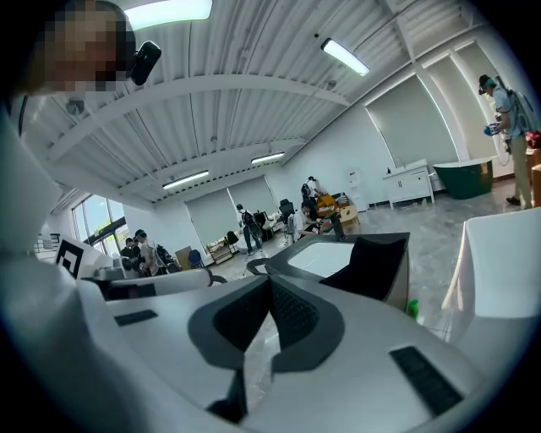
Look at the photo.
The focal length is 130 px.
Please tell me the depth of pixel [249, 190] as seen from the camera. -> 4.98 m
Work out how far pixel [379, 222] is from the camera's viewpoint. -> 2.13 m
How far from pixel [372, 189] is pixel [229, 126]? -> 3.83 m
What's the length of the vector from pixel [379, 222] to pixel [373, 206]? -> 1.20 m
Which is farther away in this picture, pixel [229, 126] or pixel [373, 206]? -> pixel [373, 206]
